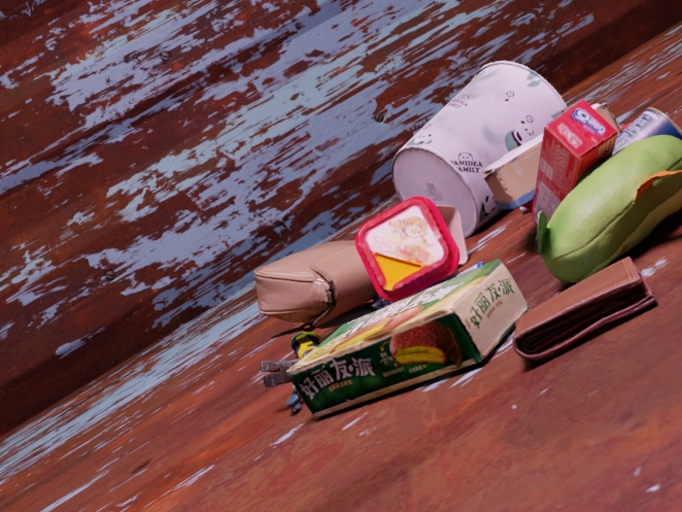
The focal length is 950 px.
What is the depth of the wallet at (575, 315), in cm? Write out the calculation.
Edges: (515, 350), (645, 279)
Physical span parallel to the image plane ≈ 12.6 cm
Span in pixels = √((645 - 515)² + (350 - 279)²) = 148 px
Distance from the camera = focal length · physical span / span in pixels = 950 · 12.6 / 148 = 80.9 cm
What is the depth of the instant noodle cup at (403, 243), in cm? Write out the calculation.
Edges: (366, 271), (448, 226)
Physical span parallel to the image plane ≈ 12.1 cm
Span in pixels = √((448 - 366)² + (271 - 226)²) = 94 px
Distance from the camera = focal length · physical span / span in pixels = 950 · 12.1 / 94 = 122.3 cm
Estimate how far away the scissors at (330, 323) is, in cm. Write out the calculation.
Edges: (273, 338), (382, 300)
Physical span parallel to the image plane ≈ 16.4 cm
Span in pixels = √((382 - 273)² + (338 - 300)²) = 115 px
Distance from the camera = focal length · physical span / span in pixels = 950 · 16.4 / 115 = 135.5 cm
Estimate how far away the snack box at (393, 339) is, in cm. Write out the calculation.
Edges: (296, 393), (522, 293)
Physical span parallel to the image plane ≈ 25.1 cm
Span in pixels = √((522 - 296)² + (393 - 293)²) = 247 px
Distance from the camera = focal length · physical span / span in pixels = 950 · 25.1 / 247 = 96.5 cm
